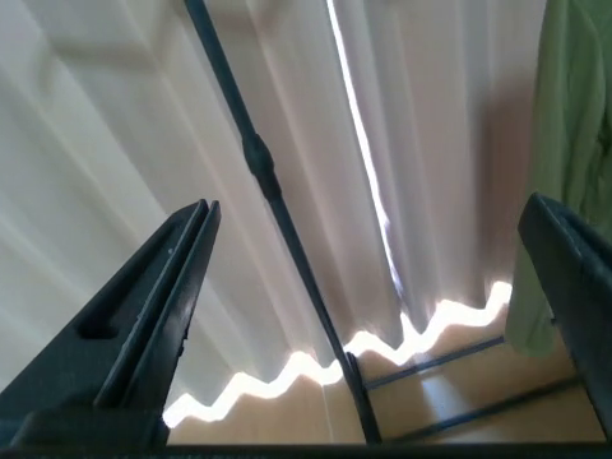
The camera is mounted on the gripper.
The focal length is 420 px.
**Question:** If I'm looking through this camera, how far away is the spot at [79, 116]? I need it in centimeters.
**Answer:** Approximately 66.8 centimeters.

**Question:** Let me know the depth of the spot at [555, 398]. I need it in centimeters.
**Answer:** Approximately 96.1 centimeters.

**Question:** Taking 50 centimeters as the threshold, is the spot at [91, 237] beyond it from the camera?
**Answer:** Yes.

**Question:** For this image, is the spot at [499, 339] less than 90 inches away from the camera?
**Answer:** Yes.

